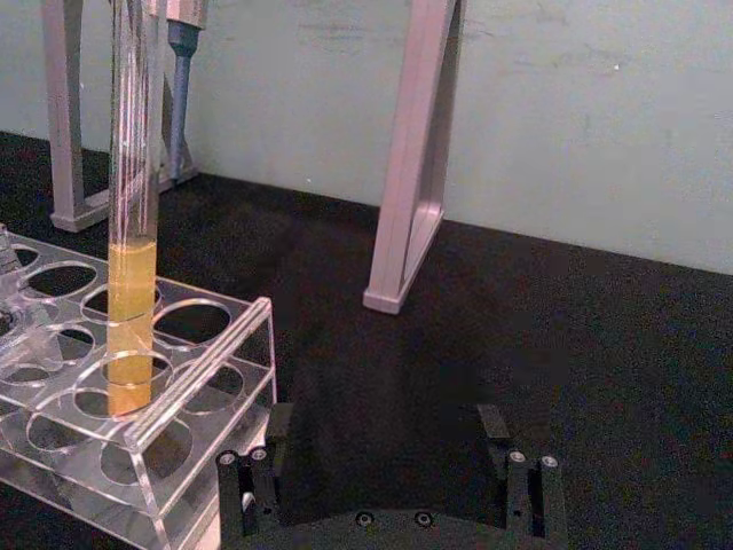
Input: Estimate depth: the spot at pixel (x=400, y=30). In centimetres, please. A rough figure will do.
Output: 39 cm.
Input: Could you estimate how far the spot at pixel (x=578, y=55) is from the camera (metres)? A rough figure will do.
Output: 0.35 m.
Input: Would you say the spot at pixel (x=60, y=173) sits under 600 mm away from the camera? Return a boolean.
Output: True
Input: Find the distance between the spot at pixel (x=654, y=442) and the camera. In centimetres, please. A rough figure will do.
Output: 23 cm.
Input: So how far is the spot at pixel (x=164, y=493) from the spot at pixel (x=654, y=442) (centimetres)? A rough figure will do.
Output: 23 cm.
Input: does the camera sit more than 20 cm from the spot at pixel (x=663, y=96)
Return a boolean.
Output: True
